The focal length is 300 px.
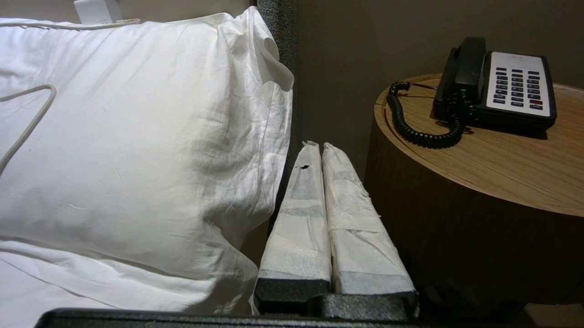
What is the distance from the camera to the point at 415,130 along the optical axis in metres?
0.435

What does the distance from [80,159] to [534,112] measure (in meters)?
0.548

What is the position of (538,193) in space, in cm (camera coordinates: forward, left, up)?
(32.3, -26.4, -2.9)

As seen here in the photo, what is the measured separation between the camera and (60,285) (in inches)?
9.81

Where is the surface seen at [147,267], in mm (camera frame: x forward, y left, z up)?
(263, 131, -90)

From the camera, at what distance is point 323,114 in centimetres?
80.8

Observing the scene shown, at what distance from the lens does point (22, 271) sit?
261mm

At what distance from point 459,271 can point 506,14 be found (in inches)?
21.58

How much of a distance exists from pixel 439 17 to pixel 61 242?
73.8 cm

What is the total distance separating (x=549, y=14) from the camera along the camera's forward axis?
23.77 inches

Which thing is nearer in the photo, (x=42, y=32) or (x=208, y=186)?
(x=208, y=186)

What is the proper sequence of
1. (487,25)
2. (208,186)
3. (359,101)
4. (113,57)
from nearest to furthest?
(208,186) → (113,57) → (487,25) → (359,101)

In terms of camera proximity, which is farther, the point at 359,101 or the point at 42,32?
the point at 359,101

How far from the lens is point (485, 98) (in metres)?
0.439

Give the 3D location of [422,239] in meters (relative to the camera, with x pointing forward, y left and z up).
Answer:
(0.403, -0.172, -0.099)

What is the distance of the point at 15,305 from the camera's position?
0.237 meters

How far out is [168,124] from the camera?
12.14 inches

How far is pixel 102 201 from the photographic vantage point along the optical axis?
0.260 meters

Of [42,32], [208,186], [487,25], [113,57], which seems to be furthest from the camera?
[487,25]

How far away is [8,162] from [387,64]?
689 millimetres

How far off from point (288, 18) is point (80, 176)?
37.2 centimetres

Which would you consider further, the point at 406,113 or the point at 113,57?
the point at 406,113

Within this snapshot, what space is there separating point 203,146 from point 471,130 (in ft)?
1.238
